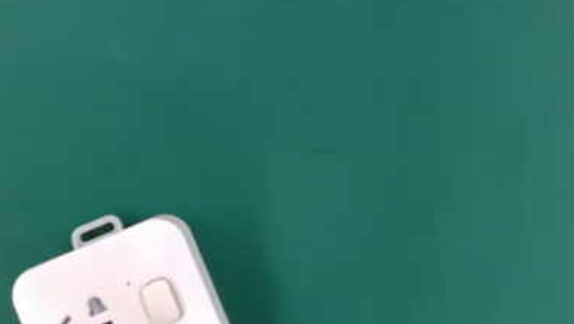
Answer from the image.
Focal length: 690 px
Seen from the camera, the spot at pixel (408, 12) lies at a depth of 30.7 centimetres.
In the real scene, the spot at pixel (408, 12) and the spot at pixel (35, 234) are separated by 19.1 centimetres, point to point.
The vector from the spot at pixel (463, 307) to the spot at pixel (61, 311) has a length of 17.1 centimetres.
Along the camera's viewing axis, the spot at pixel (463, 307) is 30.5 centimetres out.
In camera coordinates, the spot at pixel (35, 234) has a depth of 30.1 centimetres.
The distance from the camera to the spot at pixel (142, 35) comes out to 30.4 centimetres.
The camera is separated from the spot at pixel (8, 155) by 30.2 centimetres.
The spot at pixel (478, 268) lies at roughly 30.6 centimetres from the camera.
